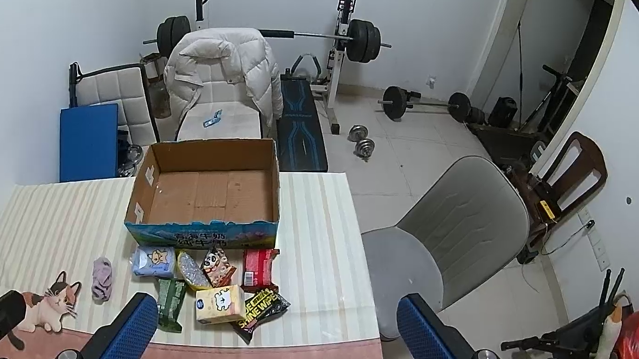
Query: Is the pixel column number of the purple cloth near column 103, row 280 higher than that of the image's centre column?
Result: no
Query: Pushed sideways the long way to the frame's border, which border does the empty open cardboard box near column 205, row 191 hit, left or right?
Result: right
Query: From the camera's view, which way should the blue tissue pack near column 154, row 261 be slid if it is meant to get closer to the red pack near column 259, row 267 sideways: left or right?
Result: right
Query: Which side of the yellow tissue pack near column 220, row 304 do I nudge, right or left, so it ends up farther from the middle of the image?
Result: right
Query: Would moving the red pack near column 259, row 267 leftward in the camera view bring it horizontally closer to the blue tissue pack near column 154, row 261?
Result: yes
